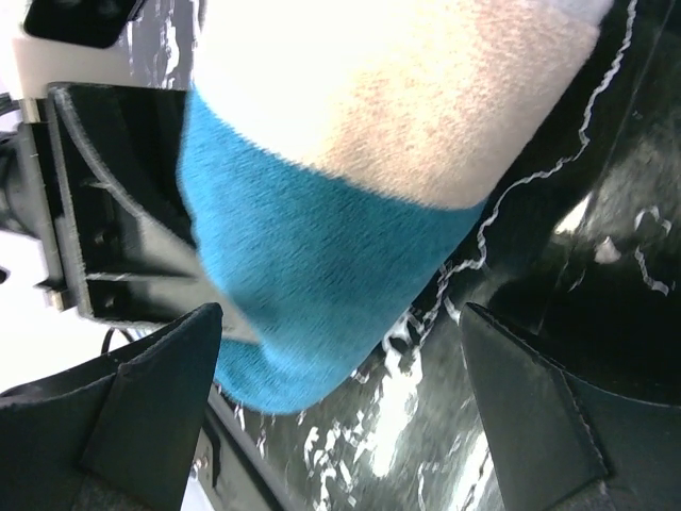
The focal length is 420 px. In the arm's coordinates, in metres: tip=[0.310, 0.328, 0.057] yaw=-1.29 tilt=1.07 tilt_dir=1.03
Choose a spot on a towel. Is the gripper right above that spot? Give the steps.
Towel: at (355, 128)
Going straight down, the gripper lands at: (339, 314)
Error right in the picture: about 0.036 m
Error up in the picture: about 0.058 m
Picture right, in the arm's axes = (cos(yaw), sin(yaw)) = (cos(-1.29), sin(-1.29)) = (0.277, -0.961)
Picture up, in the arm's axes = (-sin(yaw), cos(yaw)) = (0.961, 0.277)
Move = error right * picture right + error up * picture up = 0.036 * (0.277, -0.961) + 0.058 * (0.961, 0.277) = (0.066, -0.019) m
Target = tip + move = (0.310, 0.328) + (0.066, -0.019) = (0.376, 0.309) m
Distance to move = sqrt(0.066^2 + (-0.019)^2) = 0.069 m
Lined up (within 0.02 m)? 0.069 >= 0.02, so no
